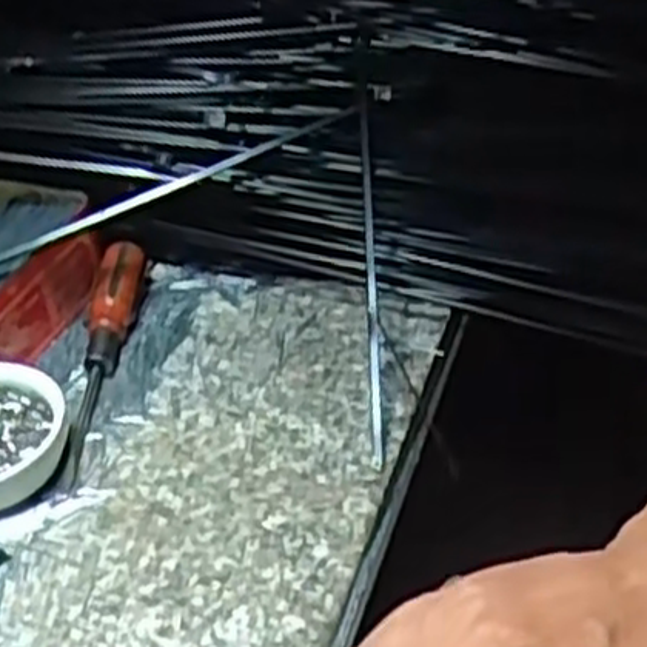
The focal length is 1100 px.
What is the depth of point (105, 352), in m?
0.488
